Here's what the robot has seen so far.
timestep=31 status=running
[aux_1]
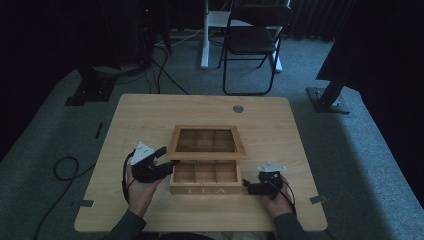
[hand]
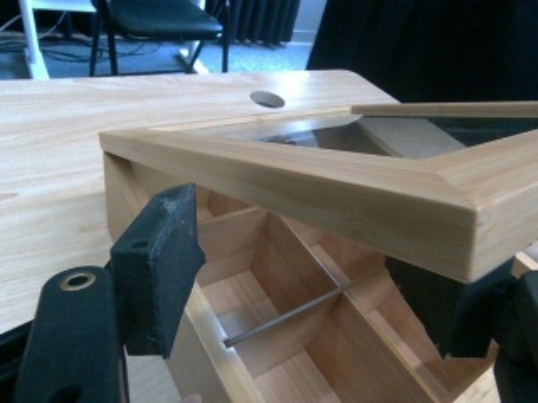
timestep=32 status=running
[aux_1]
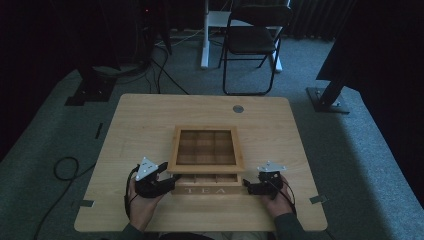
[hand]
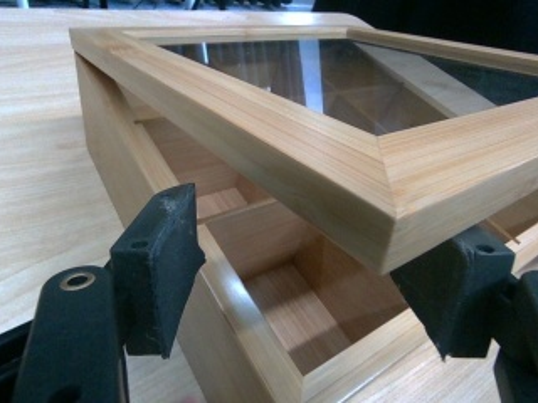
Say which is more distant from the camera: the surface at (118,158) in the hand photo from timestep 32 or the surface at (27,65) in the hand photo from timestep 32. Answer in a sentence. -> Comparing the surface at (118,158) in the hand photo from timestep 32 with the surface at (27,65) in the hand photo from timestep 32, the object at greater depth is the surface at (27,65) in the hand photo from timestep 32.
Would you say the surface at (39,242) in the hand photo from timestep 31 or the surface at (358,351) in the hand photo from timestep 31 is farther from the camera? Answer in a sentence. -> When the surface at (39,242) in the hand photo from timestep 31 and the surface at (358,351) in the hand photo from timestep 31 are compared by camera distance, the farther is the surface at (39,242) in the hand photo from timestep 31.
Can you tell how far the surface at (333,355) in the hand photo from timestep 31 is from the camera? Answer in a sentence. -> The surface at (333,355) in the hand photo from timestep 31 sits 210 mm from the camera.
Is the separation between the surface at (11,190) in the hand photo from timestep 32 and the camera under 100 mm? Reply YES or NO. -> NO.
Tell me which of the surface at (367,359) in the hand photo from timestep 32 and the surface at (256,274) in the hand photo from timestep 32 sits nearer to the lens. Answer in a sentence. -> In the comparison between the surface at (367,359) in the hand photo from timestep 32 and the surface at (256,274) in the hand photo from timestep 32, the closer to the camera is the surface at (367,359) in the hand photo from timestep 32.
